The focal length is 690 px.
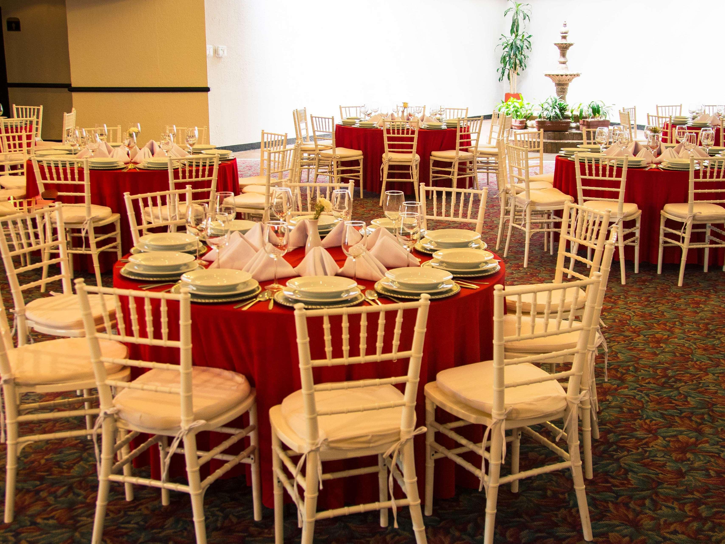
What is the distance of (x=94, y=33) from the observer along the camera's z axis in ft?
35.9

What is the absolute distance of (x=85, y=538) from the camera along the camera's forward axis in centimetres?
242

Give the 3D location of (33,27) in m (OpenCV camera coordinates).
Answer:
(-6.14, -4.57, 13.05)

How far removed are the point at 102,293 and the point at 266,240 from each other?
34.0 inches

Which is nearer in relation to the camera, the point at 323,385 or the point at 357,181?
the point at 323,385

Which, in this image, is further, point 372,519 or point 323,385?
point 372,519

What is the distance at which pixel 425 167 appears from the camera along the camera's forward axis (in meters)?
8.80

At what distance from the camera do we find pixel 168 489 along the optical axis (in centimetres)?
242

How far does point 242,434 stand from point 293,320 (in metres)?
0.44

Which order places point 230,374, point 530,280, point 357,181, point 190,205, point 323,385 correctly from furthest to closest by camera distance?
point 357,181
point 530,280
point 190,205
point 230,374
point 323,385

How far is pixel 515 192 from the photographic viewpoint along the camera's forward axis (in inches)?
240

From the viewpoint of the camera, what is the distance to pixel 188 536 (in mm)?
2429

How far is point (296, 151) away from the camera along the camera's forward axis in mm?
6034

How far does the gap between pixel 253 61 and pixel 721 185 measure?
28.0 ft

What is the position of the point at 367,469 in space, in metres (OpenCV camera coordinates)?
(0.02, 0.66, 2.31)

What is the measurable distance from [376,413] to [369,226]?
1.29m

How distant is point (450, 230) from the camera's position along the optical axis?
10.8 ft

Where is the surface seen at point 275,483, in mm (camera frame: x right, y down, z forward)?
(-285, 693, 2277)

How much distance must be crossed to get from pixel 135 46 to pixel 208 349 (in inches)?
380

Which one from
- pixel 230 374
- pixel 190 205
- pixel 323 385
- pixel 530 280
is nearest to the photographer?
pixel 323 385

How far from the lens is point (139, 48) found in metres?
10.9

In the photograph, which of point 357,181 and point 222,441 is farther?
point 357,181

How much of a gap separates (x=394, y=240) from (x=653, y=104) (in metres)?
15.8
